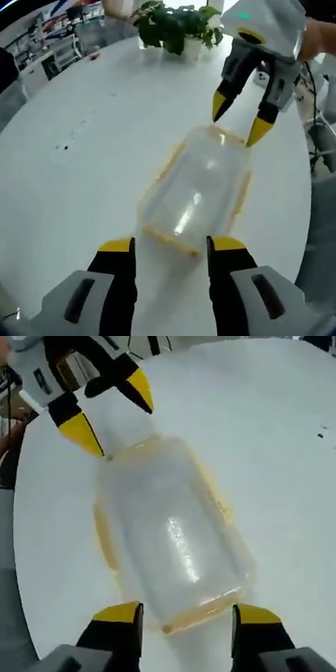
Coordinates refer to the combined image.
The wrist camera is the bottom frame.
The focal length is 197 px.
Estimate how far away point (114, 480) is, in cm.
27.9
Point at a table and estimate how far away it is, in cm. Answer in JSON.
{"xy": [322, 513], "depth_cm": 22.0}
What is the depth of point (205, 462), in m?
0.272
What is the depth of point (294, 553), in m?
0.207
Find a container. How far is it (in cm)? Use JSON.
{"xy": [168, 537], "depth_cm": 23.5}
